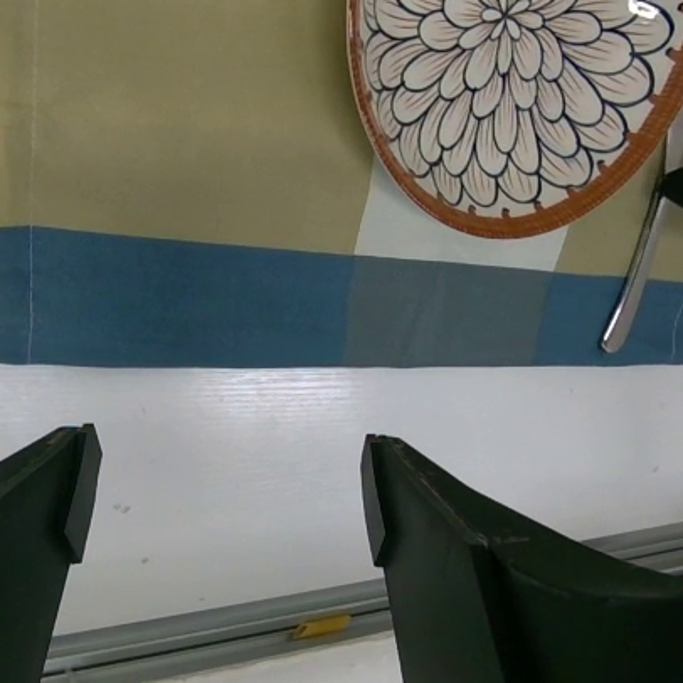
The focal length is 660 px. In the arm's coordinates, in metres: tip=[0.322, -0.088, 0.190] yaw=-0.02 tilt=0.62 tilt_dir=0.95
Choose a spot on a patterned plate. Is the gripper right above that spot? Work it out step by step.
Patterned plate: pixel (518, 88)
Spot straight below the gripper: (99, 275)
Offset right in the picture ≈ 0.216 m
Offset up in the picture ≈ 0.081 m
Picture right, in the arm's axes = (cos(yaw), sin(yaw)) = (cos(-0.02), sin(-0.02)) = (1.000, -0.020)
Picture up, in the arm's axes = (-sin(yaw), cos(yaw)) = (0.020, 1.000)
Move = offset right × picture right + offset up × picture up = 0.216 × (1.000, -0.020) + 0.081 × (0.020, 1.000) = (0.218, 0.077) m
Target = tip + move = (0.322, -0.088) + (0.218, 0.077) = (0.540, -0.011) m
Length of the move = √(0.218² + 0.077²) = 0.231 m
Lined up (within 0.02 m)? 0.231 ≥ 0.02, so no
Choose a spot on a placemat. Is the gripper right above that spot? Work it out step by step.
Placemat: pixel (190, 207)
Spot straight below the gripper: (99, 275)
Offset right in the picture ≈ 0.044 m
Offset up in the picture ≈ 0.028 m
Picture right, in the arm's axes = (cos(yaw), sin(yaw)) = (cos(-0.02), sin(-0.02)) = (1.000, -0.020)
Picture up, in the arm's axes = (-sin(yaw), cos(yaw)) = (0.020, 1.000)
Move = offset right × picture right + offset up × picture up = 0.044 × (1.000, -0.020) + 0.028 × (0.020, 1.000) = (0.045, 0.027) m
Target = tip + move = (0.322, -0.088) + (0.045, 0.027) = (0.367, -0.061) m
Length of the move = √(0.045² + 0.027²) = 0.052 m
Lined up (within 0.02 m)? 0.052 ≥ 0.02, so no
